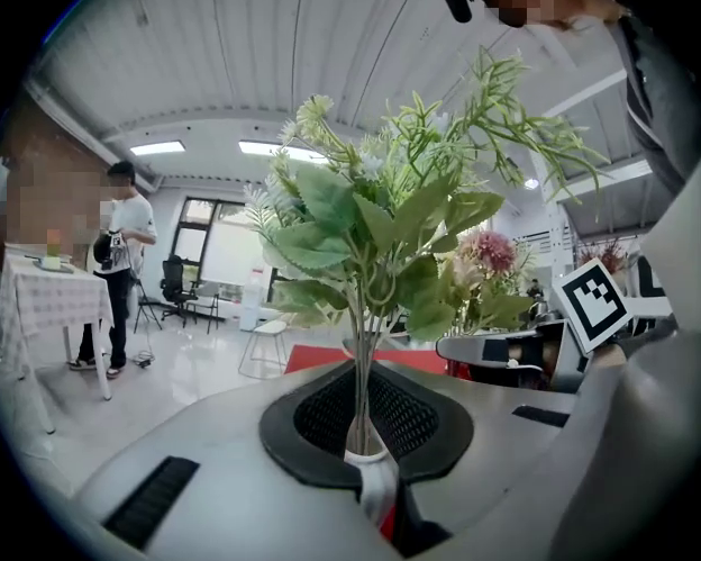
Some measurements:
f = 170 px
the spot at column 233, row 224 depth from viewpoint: 314 centimetres
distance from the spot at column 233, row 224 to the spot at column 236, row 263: 87 centimetres
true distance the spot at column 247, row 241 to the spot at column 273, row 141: 206 centimetres
